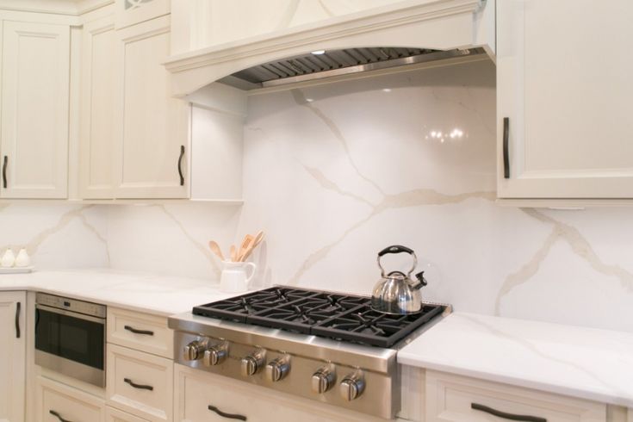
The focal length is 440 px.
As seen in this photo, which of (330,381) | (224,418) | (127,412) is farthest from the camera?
(127,412)

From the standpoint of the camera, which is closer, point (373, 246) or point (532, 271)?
point (532, 271)

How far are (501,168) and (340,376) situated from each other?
0.79 m

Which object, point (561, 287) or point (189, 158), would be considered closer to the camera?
point (561, 287)

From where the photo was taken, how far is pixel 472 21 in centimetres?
129

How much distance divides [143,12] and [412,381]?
2.07 m

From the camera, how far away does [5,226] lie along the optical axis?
267cm

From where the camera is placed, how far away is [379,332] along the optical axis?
1.32 meters

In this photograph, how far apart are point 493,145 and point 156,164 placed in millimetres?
1534

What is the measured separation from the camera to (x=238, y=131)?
7.34 feet

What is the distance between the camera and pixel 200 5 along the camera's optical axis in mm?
1950

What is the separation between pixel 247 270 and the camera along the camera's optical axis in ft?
7.38

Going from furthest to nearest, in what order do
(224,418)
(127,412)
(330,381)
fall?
(127,412) → (224,418) → (330,381)

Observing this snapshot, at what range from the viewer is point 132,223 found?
2770 millimetres

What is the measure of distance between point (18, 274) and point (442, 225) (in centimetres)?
238

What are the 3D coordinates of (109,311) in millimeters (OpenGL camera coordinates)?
(-897, -436, -1889)

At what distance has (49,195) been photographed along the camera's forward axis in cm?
248

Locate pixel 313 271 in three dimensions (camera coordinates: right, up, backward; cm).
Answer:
(-2, -29, -205)

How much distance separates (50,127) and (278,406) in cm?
209

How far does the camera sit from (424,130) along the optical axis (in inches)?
70.0

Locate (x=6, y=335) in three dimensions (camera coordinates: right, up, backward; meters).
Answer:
(-1.53, -0.61, -2.14)

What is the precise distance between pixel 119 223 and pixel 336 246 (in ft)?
5.36

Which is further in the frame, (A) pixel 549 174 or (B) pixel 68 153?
(B) pixel 68 153
